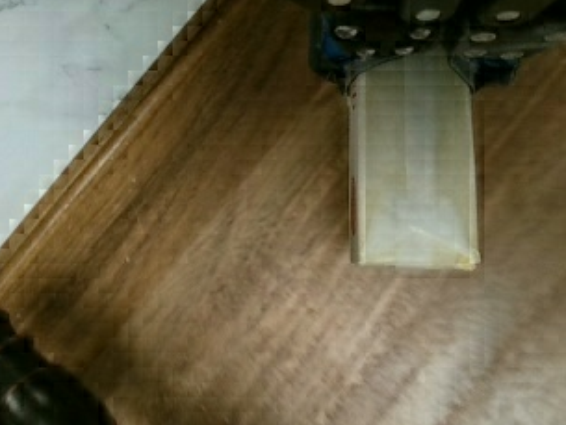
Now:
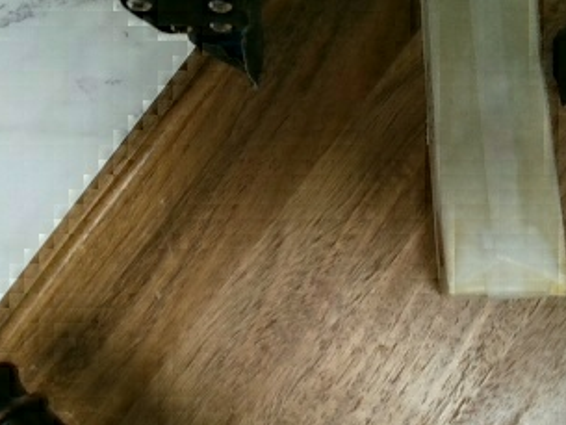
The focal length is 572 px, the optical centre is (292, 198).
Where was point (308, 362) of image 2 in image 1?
[251, 321]
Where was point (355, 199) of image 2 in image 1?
[296, 186]
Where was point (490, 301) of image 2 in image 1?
[399, 277]
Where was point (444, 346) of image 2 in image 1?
[360, 311]
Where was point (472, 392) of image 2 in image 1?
[380, 350]
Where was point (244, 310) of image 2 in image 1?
[199, 276]
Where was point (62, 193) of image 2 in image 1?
[46, 166]
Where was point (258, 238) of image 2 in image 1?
[214, 215]
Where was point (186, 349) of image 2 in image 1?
[150, 305]
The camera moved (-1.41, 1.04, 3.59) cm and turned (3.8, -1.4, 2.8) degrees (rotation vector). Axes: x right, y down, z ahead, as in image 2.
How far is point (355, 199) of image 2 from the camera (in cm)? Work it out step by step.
Same point in image 1: (296, 186)
Lens distortion: small
With the camera's turn undone = (296, 186) rotated by (-3.8, 1.4, -2.8) degrees = (310, 223)
Parallax in x = 310 - 355 = -45 px
Pixels from centre = 310 - 292 = 18 px
Depth = (focal length × move right - pixels from centre × move ahead) / parallax = (572 × (-1.41) - 18 × 3.59) / (-45) = (-806.52 - 64.62) / (-45) = -871.14 / (-45) = 19.4 cm
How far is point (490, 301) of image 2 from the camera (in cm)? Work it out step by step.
Same point in image 1: (399, 277)
Lens distortion: small
With the camera's turn undone = (399, 277) rotated by (-3.8, 1.4, -2.8) degrees = (420, 311)
Parallax in x = 420 - 490 = -70 px
Pixels from centre = 420 - 292 = 128 px
Depth = (focal length × move right - pixels from centre × move ahead) / parallax = (572 × (-1.41) - 128 × 3.59) / (-70) = (-806.52 - 459.52) / (-70) = -1266.04 / (-70) = 18.1 cm
